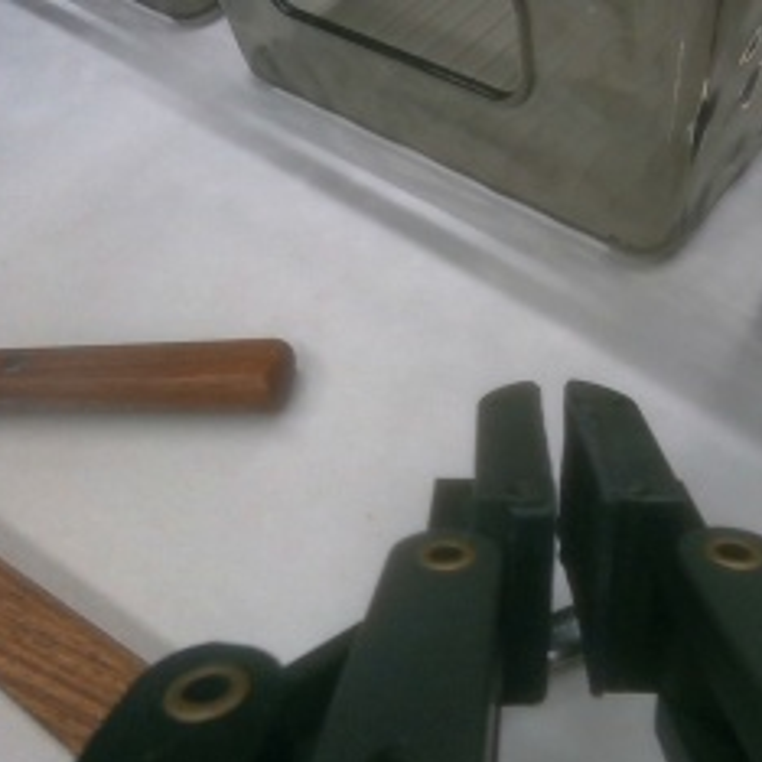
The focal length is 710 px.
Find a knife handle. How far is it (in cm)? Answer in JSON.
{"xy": [170, 376], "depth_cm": 14.9}
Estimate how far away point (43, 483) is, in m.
0.152
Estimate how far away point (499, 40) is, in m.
0.210
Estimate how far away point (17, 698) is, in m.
0.119
